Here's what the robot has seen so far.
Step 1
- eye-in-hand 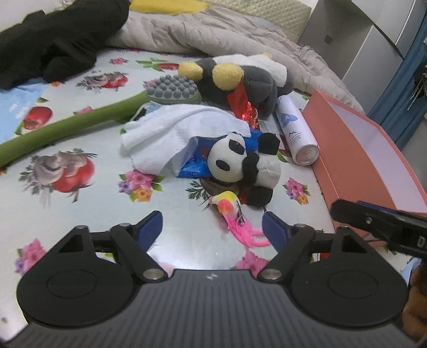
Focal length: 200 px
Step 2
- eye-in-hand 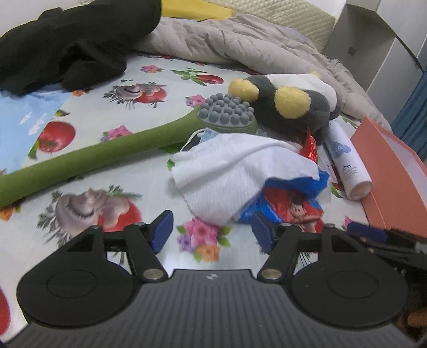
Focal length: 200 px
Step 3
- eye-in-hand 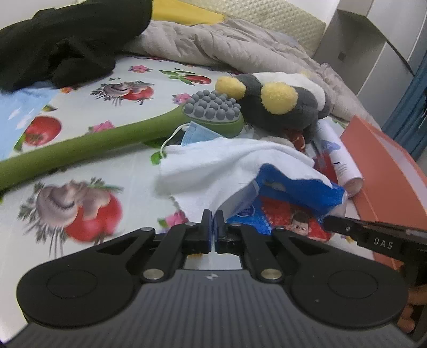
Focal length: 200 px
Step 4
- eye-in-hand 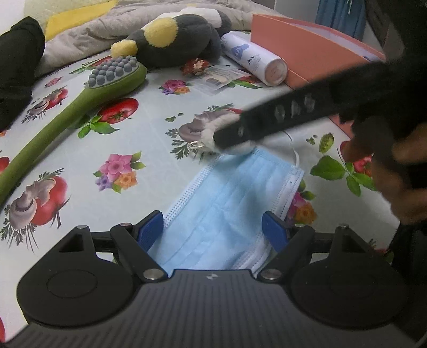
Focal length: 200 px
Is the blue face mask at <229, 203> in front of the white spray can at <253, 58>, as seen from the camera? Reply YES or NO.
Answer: YES
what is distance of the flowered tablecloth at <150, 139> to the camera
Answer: 22.9 centimeters from the camera.
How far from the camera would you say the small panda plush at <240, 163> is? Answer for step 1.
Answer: Around 24.4 centimeters.
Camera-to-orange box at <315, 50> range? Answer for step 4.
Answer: That's 25.2 centimeters.
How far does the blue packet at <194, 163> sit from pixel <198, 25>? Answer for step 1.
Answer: approx 57.4 centimeters
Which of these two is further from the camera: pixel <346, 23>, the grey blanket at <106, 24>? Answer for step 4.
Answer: My answer is pixel <346, 23>.
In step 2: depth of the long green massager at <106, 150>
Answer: Estimated at 21.4 centimeters.
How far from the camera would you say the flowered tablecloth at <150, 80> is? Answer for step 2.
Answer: It's about 38.5 centimeters away.
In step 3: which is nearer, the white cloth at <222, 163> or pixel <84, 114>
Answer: The white cloth at <222, 163> is closest.
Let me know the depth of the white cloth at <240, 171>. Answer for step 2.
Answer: About 21.4 centimeters.
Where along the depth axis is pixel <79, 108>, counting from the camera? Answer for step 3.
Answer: The depth is 26.6 centimeters.
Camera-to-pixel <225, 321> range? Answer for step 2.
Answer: Roughly 4.0 centimeters from the viewpoint.
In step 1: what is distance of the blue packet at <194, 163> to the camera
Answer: The depth is 27.3 centimeters.
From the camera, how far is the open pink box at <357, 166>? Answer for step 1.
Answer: Roughly 26.2 centimeters.
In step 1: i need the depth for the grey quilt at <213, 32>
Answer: Estimated at 56.5 centimeters.
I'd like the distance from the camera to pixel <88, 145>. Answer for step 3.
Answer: Somewhere near 19.8 centimeters.
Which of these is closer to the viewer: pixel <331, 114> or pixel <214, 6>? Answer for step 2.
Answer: It's pixel <331, 114>.
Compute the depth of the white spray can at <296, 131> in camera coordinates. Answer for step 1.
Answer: Around 37.0 centimeters.
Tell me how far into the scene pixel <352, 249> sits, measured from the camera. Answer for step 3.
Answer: 23.1 centimeters, roughly.
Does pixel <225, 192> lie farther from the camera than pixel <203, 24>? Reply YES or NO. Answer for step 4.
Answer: NO
